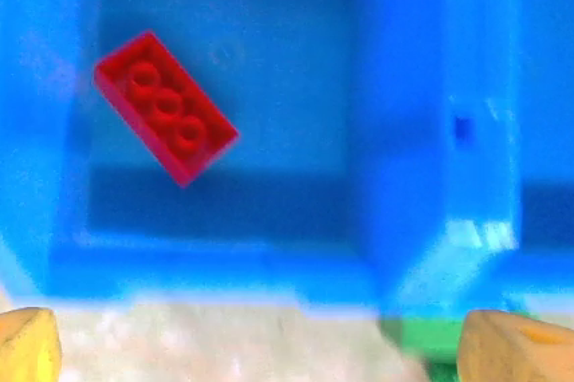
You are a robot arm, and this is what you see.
Estimate the physical length of the blocky red plastic brick at pixel [140, 78] from the picture. Answer in centimeters.
Answer: ~6.5 centimetres
Can I get the width of the blocky red plastic brick at pixel [140, 78] in centimeters?
Answer: ~3.5 centimetres
When you look at this photo, can you tell me which of the two, the blocky red plastic brick at pixel [140, 78] or the blue tray, is positioned farther away from the camera that took it?
Answer: the blocky red plastic brick
How far is it from the blocky red plastic brick at pixel [140, 78] over to the blue tray at pixel [427, 10] in centimeters?
Answer: ~12.3 centimetres
